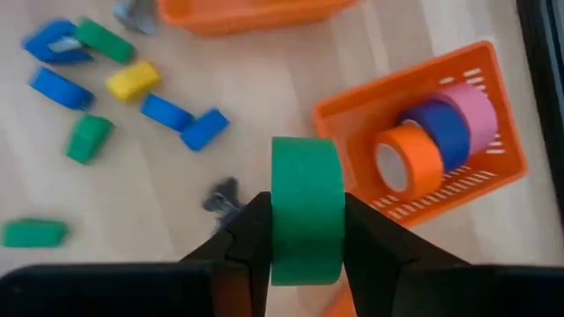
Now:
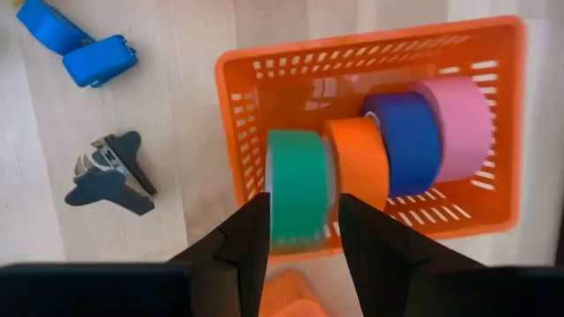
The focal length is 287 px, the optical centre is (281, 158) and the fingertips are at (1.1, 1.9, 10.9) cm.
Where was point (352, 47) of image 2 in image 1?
[386, 83]
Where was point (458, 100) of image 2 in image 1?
[470, 100]
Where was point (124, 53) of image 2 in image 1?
[224, 119]
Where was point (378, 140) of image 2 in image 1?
[426, 137]
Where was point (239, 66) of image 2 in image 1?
[324, 110]
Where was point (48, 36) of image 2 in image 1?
[168, 120]
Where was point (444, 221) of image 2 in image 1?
[480, 182]
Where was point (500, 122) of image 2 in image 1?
[495, 107]
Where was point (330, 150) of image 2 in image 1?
[396, 151]
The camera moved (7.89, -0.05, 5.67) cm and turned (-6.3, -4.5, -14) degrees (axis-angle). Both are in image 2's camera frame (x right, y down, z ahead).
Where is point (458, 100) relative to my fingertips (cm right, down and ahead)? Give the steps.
In image 1: (470, 100)
Lens distortion: small
With the camera's turn undone = (470, 100) rotated by (6.3, 4.5, 14) degrees = (522, 117)
Parallax in x = 522 − 458 = 64 px
Pixels from centre = 522 − 281 = 241 px
Depth = (focal length × move right − pixels from centre × move ahead) / parallax = (287 × 7.89 − 241 × 5.67) / 64 = (2264.43 − 1366.47) / 64 = 897.96 / 64 = 14.0 cm
Right of the camera = (x − centre x) × depth / focal length = (458 − 281) × 14.0 / 287 = 8.6 cm
Down from the camera = (y − centre y) × depth / focal length = (100 − 158) × 14.0 / 287 = -2.8 cm
Offset = (right, down, depth) − fingertips = (8.6, -2.8, 14.0) − (1.1, 1.9, 10.9) = (7.5, -4.7, 3.1) cm
If I closed now, would that point be between the fingertips? no
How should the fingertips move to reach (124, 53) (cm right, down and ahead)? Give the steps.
In image 1: (224, 119)
Lens distortion: small
With the camera's turn undone = (224, 119) rotated by (6.3, 4.5, 14) degrees = (261, 77)
Parallax in x = 261 − 124 = 137 px
Pixels from centre = 261 − 281 = -20 px
Depth = (focal length × move right − pixels from centre × move ahead) / parallax = (287 × 7.89 − (-20) × 5.67) / 137 = (2264.43 − (-113.4)) / 137 = 2377.83 / 137 = 17.4 cm
Right of the camera = (x − centre x) × depth / focal length = (124 − 281) × 17.4 / 287 = -9.5 cm
Down from the camera = (y − centre y) × depth / focal length = (53 − 158) × 17.4 / 287 = -6.4 cm
Offset = (right, down, depth) − fingertips = (-9.5, -6.4, 17.4) − (1.1, 1.9, 10.9) = (-10.6, -8.3, 6.5) cm
If I closed now, would that point be between the fingertips? no
